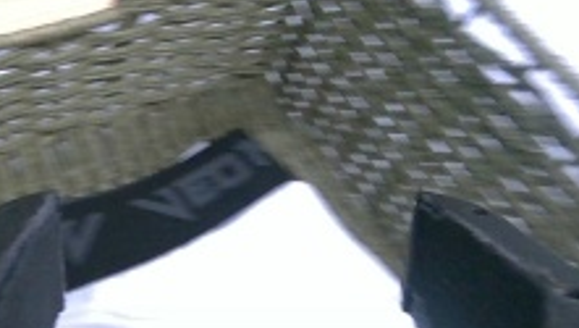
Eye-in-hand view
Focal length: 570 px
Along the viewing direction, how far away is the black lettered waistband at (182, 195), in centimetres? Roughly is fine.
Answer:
24
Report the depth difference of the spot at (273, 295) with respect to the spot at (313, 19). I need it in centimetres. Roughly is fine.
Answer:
-4
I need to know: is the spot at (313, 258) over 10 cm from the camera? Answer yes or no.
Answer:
Yes
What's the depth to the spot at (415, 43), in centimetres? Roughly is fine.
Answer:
23
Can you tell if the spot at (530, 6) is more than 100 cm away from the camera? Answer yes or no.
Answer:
No
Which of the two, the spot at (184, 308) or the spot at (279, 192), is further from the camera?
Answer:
spot at (279, 192)
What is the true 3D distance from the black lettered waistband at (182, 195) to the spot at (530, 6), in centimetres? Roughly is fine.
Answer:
31
